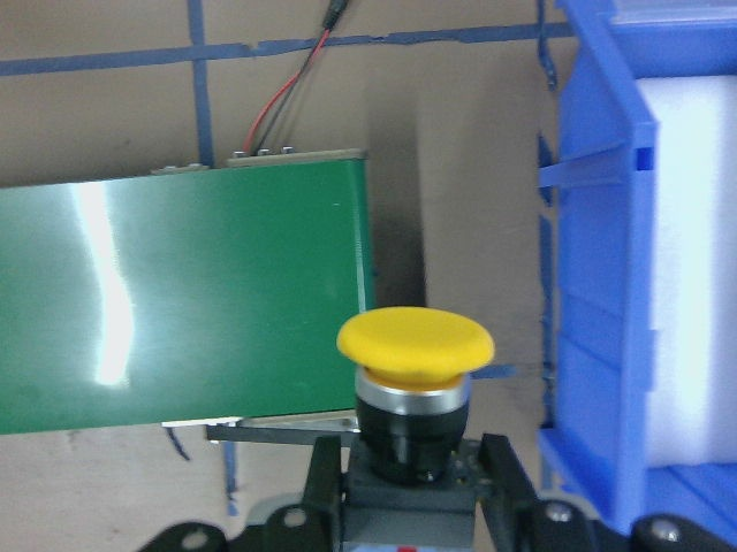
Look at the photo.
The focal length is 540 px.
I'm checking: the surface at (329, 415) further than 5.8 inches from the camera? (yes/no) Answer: yes
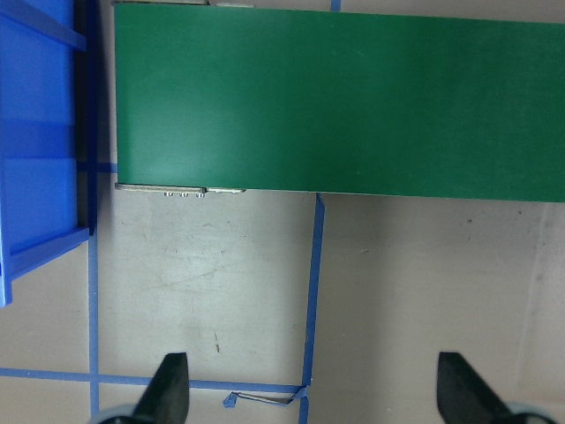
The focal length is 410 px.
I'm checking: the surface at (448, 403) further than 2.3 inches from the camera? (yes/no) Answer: yes
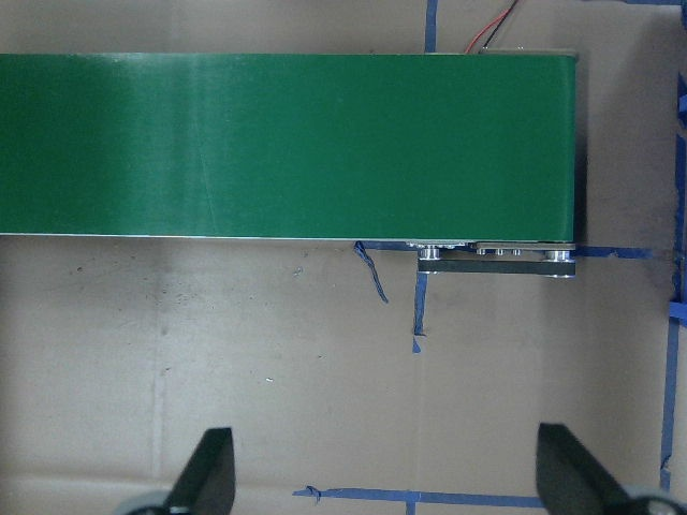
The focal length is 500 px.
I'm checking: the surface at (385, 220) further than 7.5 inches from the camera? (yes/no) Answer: yes
